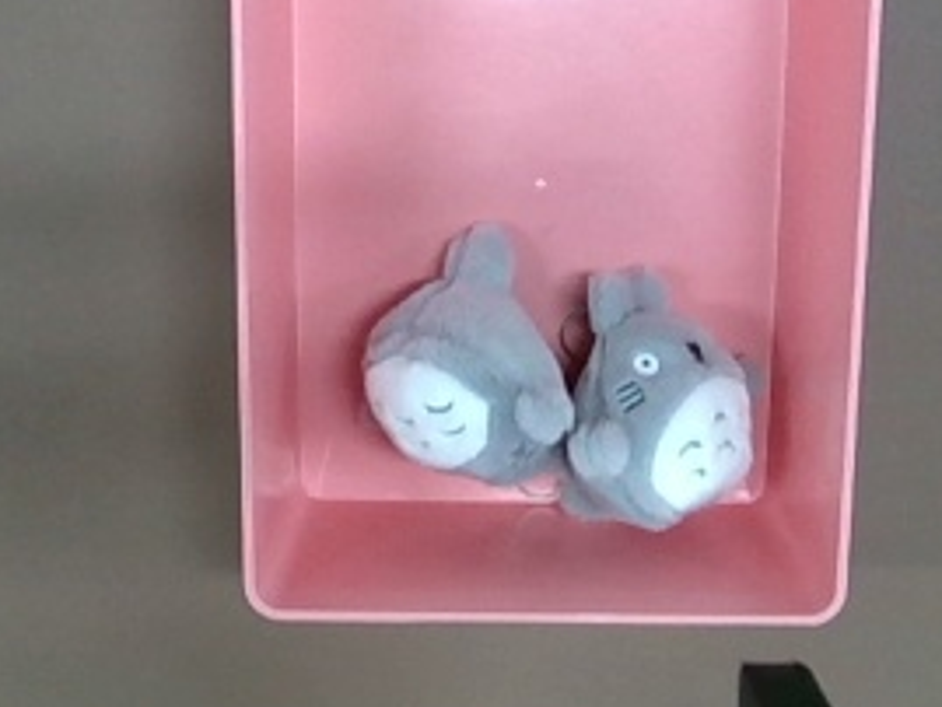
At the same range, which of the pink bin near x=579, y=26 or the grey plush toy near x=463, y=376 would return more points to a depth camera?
The pink bin.
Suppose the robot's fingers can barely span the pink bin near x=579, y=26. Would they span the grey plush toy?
Yes.
